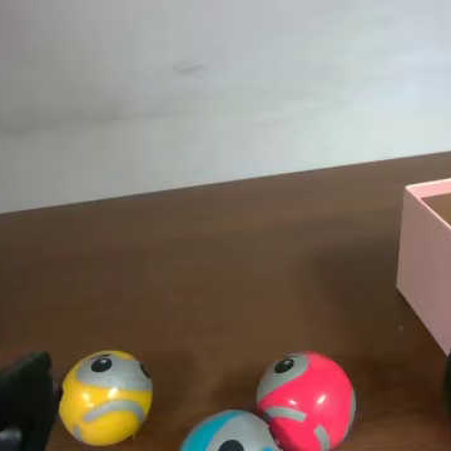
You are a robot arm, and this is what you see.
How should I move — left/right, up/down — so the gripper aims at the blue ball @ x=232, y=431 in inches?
Left by 0.4 inches; down by 4.3 inches
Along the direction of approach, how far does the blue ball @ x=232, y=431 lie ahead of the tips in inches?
2.6 inches
